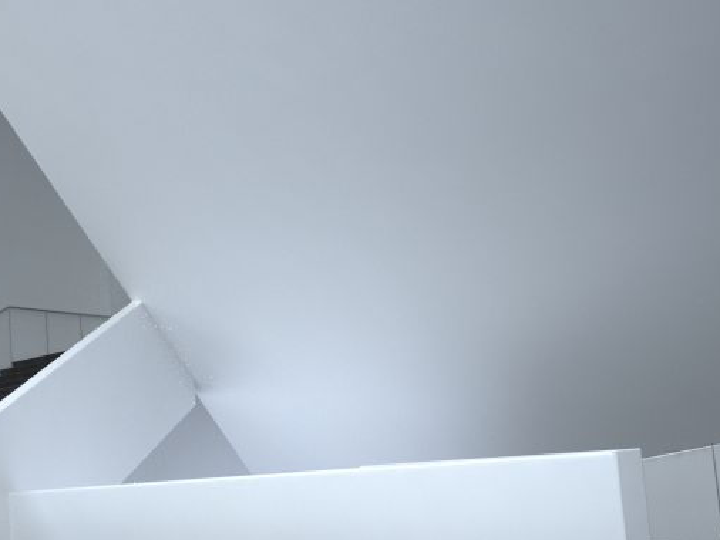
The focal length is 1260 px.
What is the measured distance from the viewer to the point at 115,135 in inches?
578

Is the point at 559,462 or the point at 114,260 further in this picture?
the point at 114,260

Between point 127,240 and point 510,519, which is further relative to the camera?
point 127,240

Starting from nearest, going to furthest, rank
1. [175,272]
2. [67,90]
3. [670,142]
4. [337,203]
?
[670,142], [337,203], [67,90], [175,272]

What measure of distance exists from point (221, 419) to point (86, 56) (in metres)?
8.53

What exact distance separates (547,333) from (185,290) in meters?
5.88

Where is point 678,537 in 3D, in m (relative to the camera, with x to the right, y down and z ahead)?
(3.37, 2.86, 13.74)

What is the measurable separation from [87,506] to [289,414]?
5807 mm

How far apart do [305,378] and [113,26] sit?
20.8 ft

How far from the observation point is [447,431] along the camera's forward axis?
16346mm

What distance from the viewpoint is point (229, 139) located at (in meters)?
13.4

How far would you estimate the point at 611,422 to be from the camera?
1398 cm

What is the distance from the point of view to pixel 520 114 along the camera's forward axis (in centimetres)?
1070

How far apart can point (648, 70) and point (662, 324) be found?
3224mm

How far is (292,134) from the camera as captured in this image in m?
12.7

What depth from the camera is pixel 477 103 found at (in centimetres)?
1087

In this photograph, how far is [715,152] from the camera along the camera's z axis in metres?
9.91

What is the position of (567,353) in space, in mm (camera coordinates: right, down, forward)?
(2128, 867, 13311)

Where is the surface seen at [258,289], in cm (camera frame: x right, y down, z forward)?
(-129, 24, 1596)

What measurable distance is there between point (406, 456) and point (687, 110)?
357 inches

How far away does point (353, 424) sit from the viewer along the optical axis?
17.8 metres

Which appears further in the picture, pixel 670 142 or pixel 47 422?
pixel 47 422

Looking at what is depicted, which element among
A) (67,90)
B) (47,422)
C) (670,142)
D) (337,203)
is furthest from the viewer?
(47,422)
